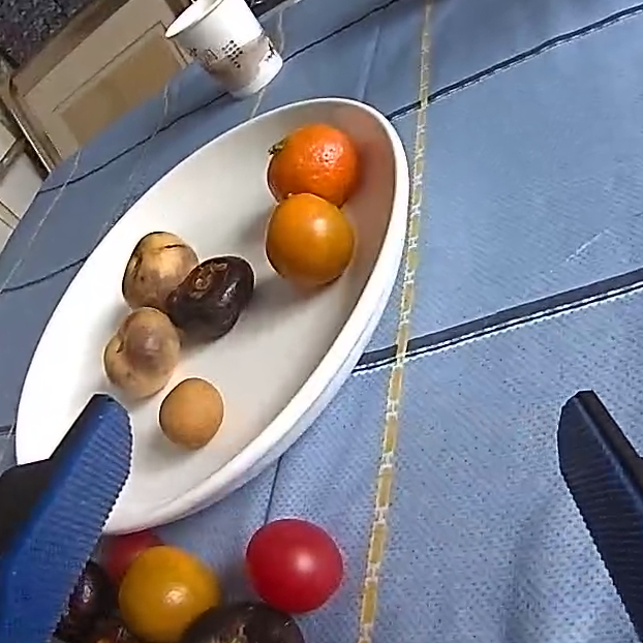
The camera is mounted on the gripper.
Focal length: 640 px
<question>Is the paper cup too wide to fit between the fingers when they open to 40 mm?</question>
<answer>Yes</answer>
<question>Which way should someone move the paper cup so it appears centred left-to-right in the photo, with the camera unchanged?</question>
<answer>Right</answer>
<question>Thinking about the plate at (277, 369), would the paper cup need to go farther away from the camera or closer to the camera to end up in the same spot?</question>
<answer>Closer</answer>
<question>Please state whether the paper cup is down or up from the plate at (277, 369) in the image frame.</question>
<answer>Up</answer>
